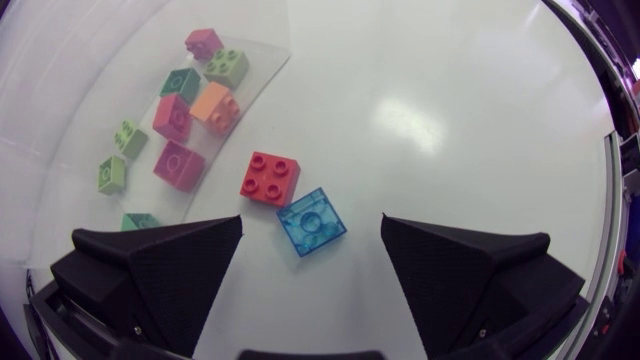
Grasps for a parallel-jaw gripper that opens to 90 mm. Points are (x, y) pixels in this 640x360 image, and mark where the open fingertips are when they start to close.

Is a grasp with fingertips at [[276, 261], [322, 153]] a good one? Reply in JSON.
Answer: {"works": true}

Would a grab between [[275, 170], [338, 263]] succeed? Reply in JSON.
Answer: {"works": false, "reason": "finger_hits_object"}

